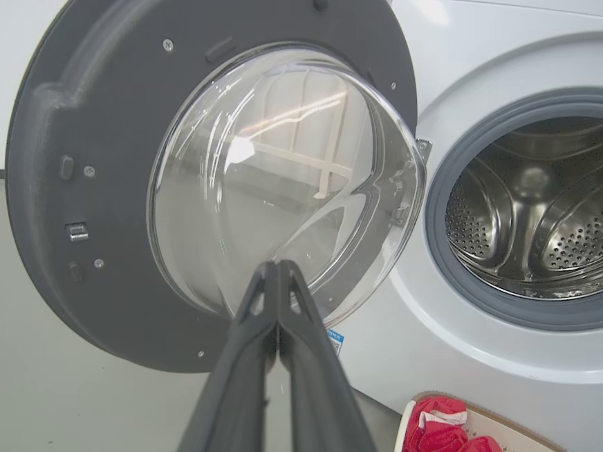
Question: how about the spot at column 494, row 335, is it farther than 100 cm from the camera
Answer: No.

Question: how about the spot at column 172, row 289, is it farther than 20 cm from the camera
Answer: Yes.

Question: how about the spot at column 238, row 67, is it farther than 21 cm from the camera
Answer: Yes.

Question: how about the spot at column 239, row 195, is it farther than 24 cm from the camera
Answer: Yes.

